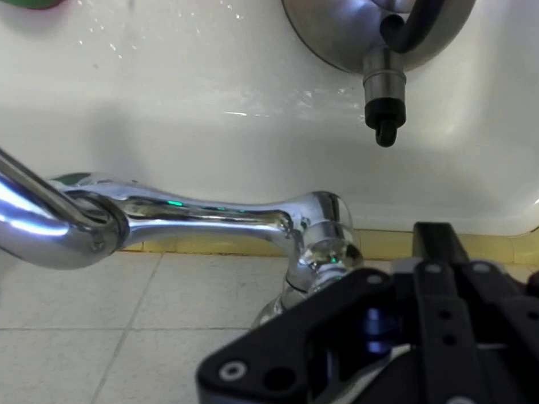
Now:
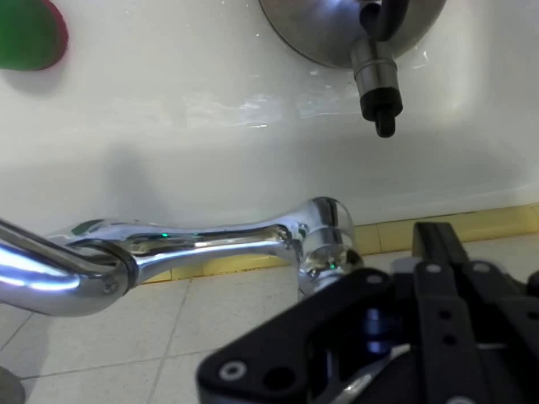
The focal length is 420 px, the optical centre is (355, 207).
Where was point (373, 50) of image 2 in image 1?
[387, 60]
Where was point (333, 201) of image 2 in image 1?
[335, 196]
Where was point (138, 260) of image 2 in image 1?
[130, 222]
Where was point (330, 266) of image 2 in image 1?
[331, 260]
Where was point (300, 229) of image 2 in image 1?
[302, 221]
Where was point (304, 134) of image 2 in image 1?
[299, 129]
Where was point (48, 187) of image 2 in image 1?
[21, 134]
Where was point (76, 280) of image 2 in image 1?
[65, 228]
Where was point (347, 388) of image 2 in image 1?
moved
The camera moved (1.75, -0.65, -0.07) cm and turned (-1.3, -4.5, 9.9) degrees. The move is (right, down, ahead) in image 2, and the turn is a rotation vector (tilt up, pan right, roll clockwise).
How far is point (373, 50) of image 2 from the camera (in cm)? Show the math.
In image 1: (387, 60)
Lens distortion: small
Corrected for the turn = (387, 60) rotated by (1.3, 4.5, -9.9) degrees = (394, 42)
Parallax in x = 394 - 373 = 21 px
Pixels from centre = 394 - 355 = 39 px
Depth = (focal length × move right - pixels from centre × move ahead) / parallax = (420 × 1.75 - 39 × (-0.07)) / 21 = (735 - (-2.73)) / 21 = 737.73 / 21 = 35.1 cm
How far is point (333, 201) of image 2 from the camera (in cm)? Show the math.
In image 1: (335, 196)
Lens distortion: small
Corrected for the turn = (335, 196) rotated by (1.3, 4.5, -9.9) degrees = (365, 187)
Parallax in x = 365 - 333 = 32 px
Pixels from centre = 365 - 355 = 10 px
Depth = (focal length × move right - pixels from centre × move ahead) / parallax = (420 × 1.75 - 10 × (-0.07)) / 32 = (735 - (-0.7)) / 32 = 735.7 / 32 = 23.0 cm
